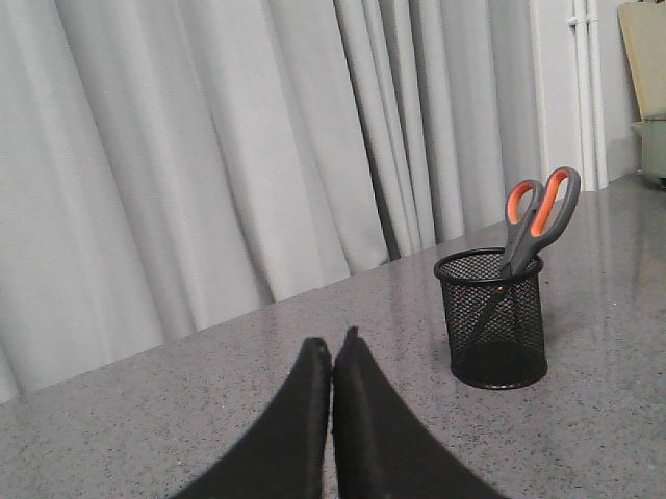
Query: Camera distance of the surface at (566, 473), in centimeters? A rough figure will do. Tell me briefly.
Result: Relative to the camera, the surface at (566, 473) sits at a depth of 33 cm.
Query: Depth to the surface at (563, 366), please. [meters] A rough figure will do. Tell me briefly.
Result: The estimated depth of the surface at (563, 366) from the camera is 0.45 m.
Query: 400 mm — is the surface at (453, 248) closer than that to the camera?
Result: nope
